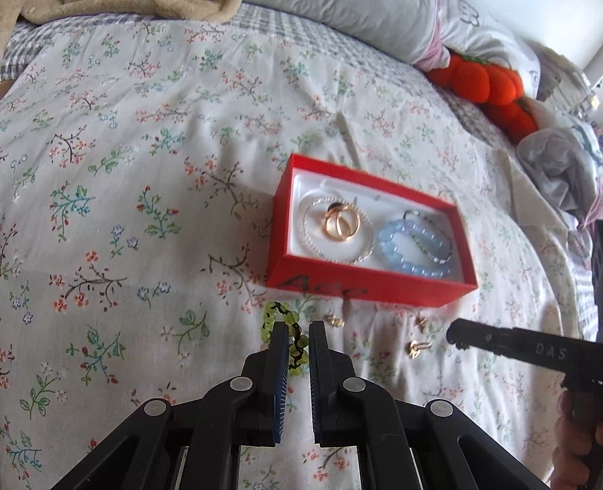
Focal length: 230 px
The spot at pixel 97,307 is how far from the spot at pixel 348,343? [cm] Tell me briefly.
That's roughly 19.6 centimeters.

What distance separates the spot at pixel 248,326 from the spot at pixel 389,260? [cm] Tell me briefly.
I get 12.3 centimeters.

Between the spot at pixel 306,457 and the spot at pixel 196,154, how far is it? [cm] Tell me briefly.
About 27.3 centimeters.

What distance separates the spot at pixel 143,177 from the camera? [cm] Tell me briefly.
About 20.9 centimeters from the camera.

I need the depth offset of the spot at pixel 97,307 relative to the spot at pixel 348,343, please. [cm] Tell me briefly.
Depth difference is -6.7 centimeters.

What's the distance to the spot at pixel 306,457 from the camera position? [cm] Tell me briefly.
It's roughly 15.7 centimeters from the lens.

